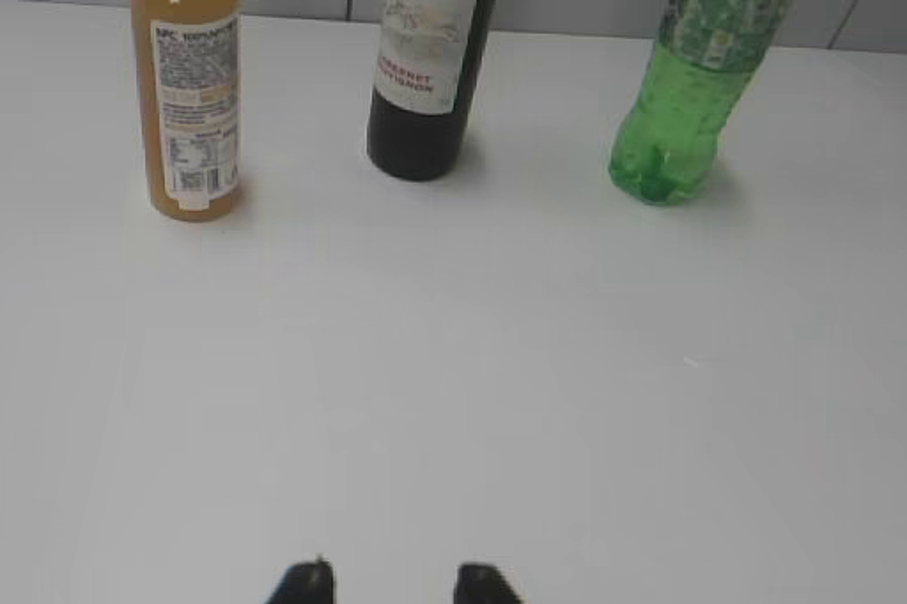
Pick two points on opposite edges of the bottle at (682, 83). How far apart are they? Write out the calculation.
Real span ≈ 5.2 cm
Edges: (649, 68), (732, 108)
Apparent span = sqrt((732 - 649)^2 + (108 - 68)^2) = 92 px
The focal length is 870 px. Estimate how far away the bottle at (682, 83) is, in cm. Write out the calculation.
Distance = focal length * real span / apparent span = 870 * 5.2 / 92 = 49.2 cm
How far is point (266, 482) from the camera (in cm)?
37.5
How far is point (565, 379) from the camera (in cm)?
43.6
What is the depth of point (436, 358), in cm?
43.4
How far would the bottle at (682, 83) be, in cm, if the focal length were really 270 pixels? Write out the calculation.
Distance = focal length * real span / apparent span = 270 * 5.2 / 92 = 15.3 cm
